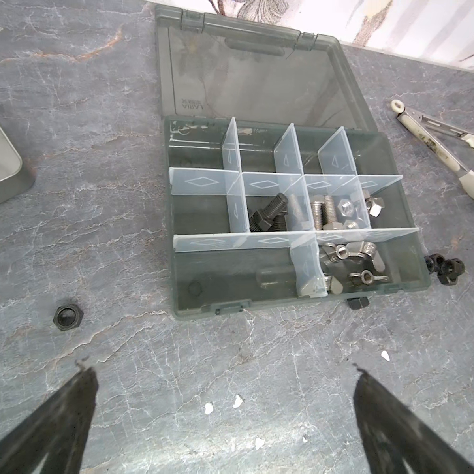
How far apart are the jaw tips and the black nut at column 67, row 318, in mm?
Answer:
I'd put it at 211 mm.
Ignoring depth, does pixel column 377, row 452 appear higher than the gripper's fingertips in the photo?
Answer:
No.
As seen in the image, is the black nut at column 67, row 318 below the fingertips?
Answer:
No.
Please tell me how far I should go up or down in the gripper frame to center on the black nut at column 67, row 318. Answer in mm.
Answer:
Move 88 mm down.
